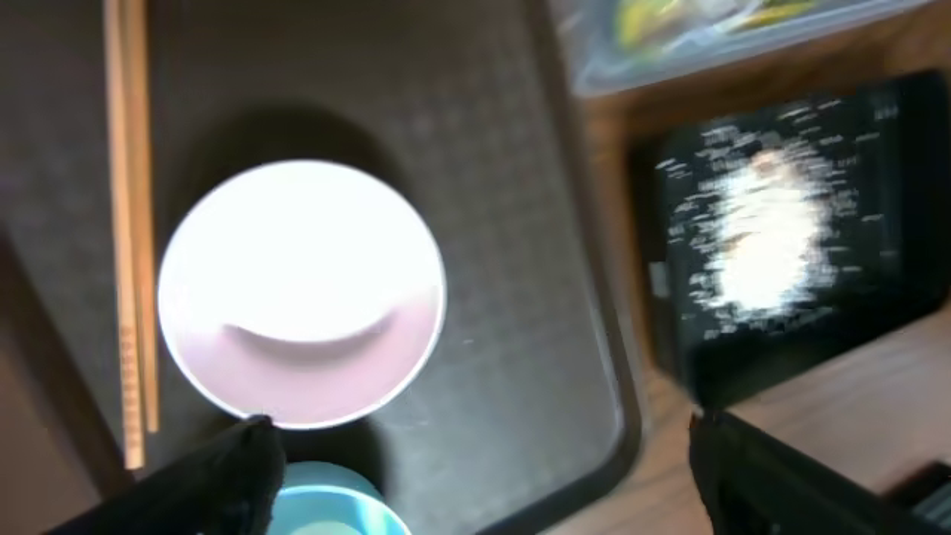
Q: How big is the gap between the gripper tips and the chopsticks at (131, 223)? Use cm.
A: 21.5 centimeters.
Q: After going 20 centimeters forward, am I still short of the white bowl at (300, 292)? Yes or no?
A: No.
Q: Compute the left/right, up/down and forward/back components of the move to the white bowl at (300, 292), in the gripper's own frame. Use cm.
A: Left 9.3 centimeters, down 5.0 centimeters, forward 15.1 centimeters.
